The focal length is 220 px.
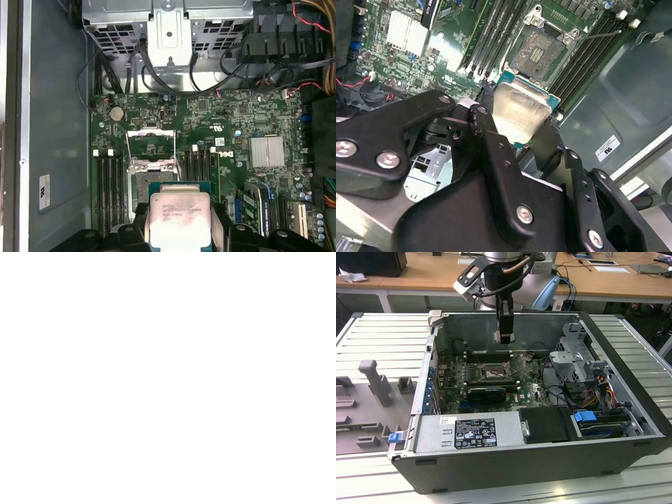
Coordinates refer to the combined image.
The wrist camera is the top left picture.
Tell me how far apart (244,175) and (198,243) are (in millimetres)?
178

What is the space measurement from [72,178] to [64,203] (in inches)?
1.23

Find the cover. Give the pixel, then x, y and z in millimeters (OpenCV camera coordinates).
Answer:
[155,131], at (-18, 8, 314)

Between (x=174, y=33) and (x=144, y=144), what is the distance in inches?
6.01

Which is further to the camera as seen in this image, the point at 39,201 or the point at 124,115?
the point at 124,115

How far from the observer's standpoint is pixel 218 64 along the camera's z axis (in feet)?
1.096

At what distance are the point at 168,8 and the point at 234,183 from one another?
0.788 ft

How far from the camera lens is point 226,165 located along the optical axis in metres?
0.308

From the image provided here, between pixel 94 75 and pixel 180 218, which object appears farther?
pixel 94 75

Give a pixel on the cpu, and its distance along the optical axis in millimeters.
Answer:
(179, 218), 151 millimeters

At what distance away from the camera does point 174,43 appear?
23.9 cm

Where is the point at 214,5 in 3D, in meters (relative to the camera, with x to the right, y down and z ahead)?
(0.052, -0.134, 0.242)

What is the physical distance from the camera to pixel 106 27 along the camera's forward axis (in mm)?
251

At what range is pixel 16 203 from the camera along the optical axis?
0.162m

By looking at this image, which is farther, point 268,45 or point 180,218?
point 268,45

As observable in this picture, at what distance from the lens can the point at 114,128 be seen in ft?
1.034

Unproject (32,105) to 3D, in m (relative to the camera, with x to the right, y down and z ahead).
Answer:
(-0.109, -0.017, 0.174)

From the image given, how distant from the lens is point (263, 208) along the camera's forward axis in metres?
0.236

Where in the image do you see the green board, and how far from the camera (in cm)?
[230,119], 31.3 cm

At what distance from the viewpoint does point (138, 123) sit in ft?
1.034
